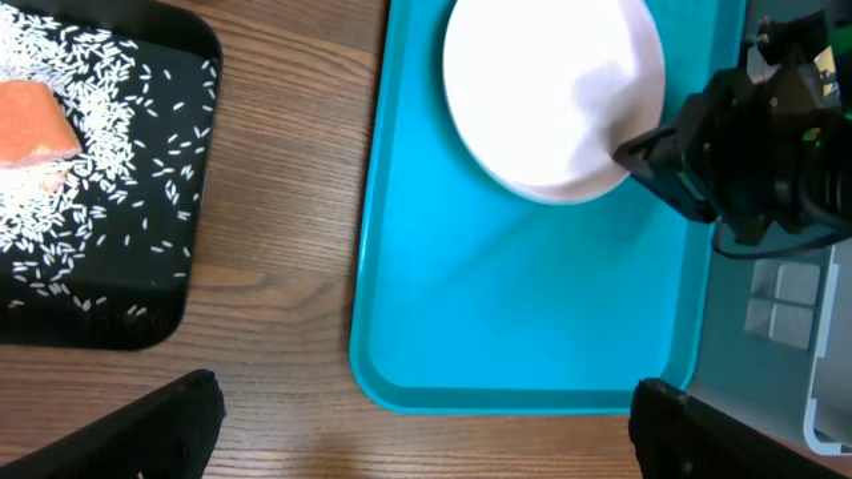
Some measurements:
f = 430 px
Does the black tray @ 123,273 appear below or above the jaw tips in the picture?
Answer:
Above
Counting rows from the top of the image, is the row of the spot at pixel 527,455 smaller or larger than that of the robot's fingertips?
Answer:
Larger
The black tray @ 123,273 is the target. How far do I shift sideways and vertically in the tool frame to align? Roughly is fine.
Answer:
Left 0.18 m and down 0.06 m
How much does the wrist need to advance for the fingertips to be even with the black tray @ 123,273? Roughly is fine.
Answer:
0.15 m
